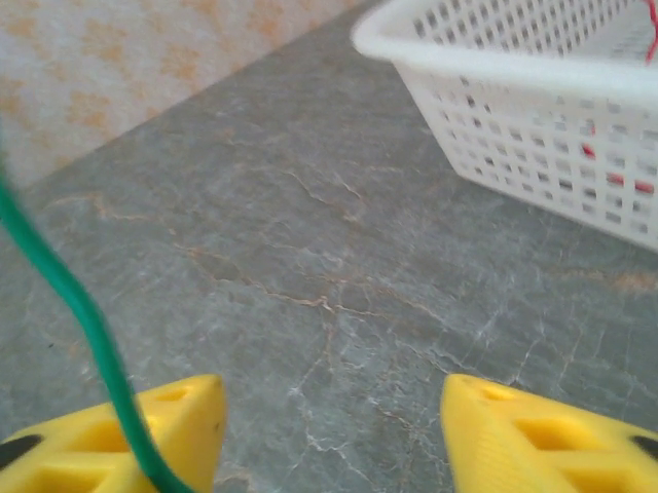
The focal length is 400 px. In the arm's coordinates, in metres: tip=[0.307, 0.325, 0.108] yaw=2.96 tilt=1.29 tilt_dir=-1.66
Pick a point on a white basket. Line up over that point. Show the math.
White basket: pixel (545, 141)
Going straight down, the gripper lands: below the image
Gap right in the image ≈ 0.086 m
Gap up in the image ≈ 0.106 m
Image right, in the arm's axes = (cos(yaw), sin(yaw)) = (cos(2.96), sin(2.96)) = (-0.984, 0.181)
Image up, in the arm's axes = (-sin(yaw), cos(yaw)) = (-0.181, -0.984)
Move = gap right × image right + gap up × image up = 0.086 × (-0.984, 0.181) + 0.106 × (-0.181, -0.984) = (-0.104, -0.089) m
Goal = tip + move = (0.307, 0.325) + (-0.104, -0.089) = (0.203, 0.236) m
Length of the move = √((-0.104)² + (-0.089)²) = 0.137 m
Lined up before the move (within 0.02 m)? 0.137 ≥ 0.02, so no
